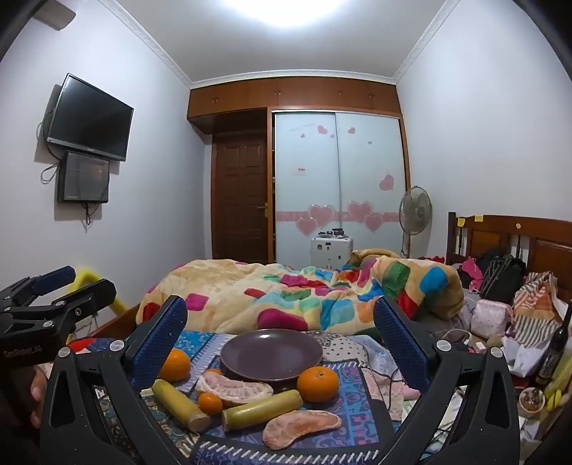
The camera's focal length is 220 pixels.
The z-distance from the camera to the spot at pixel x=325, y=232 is 206 cm.
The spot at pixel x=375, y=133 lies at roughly 209 cm from the camera.
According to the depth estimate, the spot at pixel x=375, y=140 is 210 cm from the camera.
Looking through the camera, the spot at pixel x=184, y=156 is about 231 cm away.
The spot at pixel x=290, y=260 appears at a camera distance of 232 cm.
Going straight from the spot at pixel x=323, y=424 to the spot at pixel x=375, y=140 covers 250 cm.
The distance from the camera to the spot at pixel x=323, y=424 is 20 cm.
